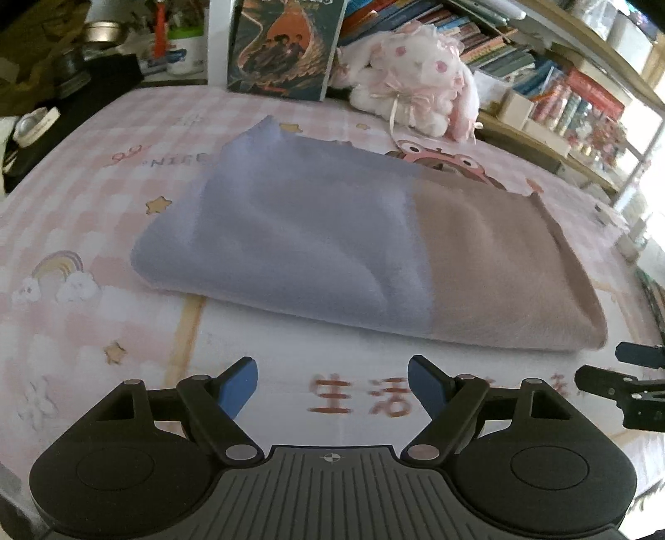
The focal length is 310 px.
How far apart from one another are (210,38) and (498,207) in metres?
0.507

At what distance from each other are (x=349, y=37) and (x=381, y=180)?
35.1 cm

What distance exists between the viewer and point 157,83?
0.443m

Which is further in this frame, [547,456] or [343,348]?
[343,348]

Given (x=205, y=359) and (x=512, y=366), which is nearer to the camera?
(x=205, y=359)

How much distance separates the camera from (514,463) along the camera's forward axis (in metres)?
0.050

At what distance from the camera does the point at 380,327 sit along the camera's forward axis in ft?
0.632

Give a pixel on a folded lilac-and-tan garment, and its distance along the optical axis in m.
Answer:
(353, 249), 0.215 m

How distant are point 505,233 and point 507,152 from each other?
1.112 feet

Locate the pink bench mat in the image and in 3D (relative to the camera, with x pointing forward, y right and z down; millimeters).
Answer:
(104,208), at (229, -217, -74)

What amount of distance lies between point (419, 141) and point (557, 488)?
1.487 feet

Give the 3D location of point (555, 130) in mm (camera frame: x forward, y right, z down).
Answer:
(475, 475, -335)

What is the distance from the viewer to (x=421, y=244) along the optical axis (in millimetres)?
234

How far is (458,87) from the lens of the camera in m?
0.359

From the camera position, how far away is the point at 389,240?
229 mm

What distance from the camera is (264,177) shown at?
0.257m

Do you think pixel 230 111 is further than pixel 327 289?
Yes

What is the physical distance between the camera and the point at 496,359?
20.8cm

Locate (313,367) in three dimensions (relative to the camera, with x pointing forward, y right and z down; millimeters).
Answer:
(185, -12, 49)
